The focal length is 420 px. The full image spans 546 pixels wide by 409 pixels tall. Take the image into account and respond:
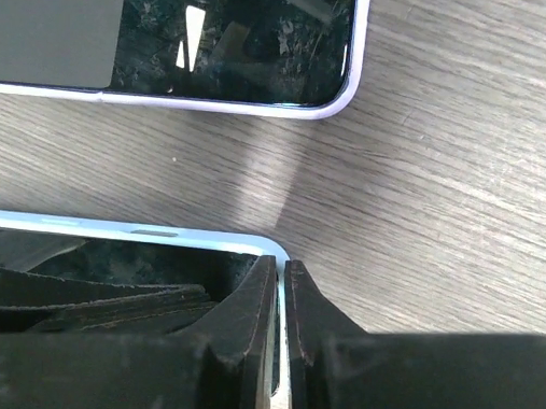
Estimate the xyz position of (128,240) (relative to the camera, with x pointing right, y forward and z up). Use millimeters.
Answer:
(-55, 163, -14)

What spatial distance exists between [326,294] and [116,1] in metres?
0.121

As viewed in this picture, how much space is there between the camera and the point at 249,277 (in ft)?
0.402

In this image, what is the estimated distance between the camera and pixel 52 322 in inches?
3.78

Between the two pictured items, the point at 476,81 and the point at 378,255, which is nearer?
the point at 476,81

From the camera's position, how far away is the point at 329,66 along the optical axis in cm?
12.1

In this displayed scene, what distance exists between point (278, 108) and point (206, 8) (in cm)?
3.5

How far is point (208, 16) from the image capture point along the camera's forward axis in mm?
125

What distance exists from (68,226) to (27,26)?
0.073 meters

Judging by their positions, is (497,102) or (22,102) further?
(22,102)

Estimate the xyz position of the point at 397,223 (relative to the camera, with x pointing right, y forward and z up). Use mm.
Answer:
(43, 143, -7)

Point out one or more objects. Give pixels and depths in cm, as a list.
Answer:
- phone (232, 37): 12.5 cm
- case (101, 223): 17.2 cm

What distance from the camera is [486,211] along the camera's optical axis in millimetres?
134

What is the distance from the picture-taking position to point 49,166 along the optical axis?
172 millimetres

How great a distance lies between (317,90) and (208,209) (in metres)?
0.063

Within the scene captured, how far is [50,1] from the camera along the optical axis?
0.443 feet

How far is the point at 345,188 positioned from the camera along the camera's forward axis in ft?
0.471

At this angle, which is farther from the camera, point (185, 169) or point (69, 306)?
point (185, 169)
